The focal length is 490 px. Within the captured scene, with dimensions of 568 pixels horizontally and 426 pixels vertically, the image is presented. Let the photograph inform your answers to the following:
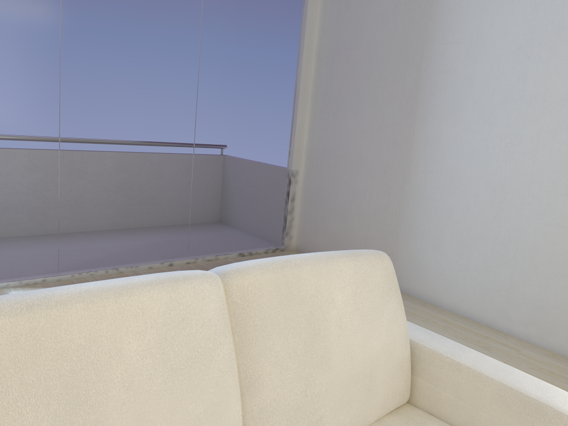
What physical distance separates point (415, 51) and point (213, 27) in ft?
4.98

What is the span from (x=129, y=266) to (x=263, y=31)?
2162mm

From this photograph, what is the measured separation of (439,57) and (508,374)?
2612 millimetres

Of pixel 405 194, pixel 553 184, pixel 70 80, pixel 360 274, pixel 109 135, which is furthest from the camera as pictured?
pixel 405 194

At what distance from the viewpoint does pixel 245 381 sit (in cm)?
117

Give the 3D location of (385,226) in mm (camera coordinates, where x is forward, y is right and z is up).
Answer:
(3889, 805, -103)

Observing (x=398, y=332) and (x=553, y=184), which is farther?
(x=553, y=184)

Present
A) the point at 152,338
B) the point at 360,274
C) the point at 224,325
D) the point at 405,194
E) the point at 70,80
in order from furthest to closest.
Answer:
1. the point at 405,194
2. the point at 70,80
3. the point at 360,274
4. the point at 224,325
5. the point at 152,338

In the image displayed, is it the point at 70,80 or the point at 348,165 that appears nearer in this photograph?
the point at 70,80

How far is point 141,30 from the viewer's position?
11.1ft

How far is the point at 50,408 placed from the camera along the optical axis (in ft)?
2.85

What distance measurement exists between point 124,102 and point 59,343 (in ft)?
9.19

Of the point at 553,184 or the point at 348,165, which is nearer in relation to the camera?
the point at 553,184

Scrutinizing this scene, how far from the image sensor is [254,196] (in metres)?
4.33

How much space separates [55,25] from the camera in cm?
305

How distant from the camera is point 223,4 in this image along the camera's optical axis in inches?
148

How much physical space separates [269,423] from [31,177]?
2.61 meters

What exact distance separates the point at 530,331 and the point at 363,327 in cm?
216

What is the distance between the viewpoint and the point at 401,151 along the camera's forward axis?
374cm

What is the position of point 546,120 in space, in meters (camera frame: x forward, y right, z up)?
(2.94, 1.57, 0.56)

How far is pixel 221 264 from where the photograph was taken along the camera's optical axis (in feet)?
13.3

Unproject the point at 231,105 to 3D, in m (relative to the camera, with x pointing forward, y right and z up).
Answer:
(3.99, -0.42, 0.87)

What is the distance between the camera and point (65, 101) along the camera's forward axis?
10.4 ft
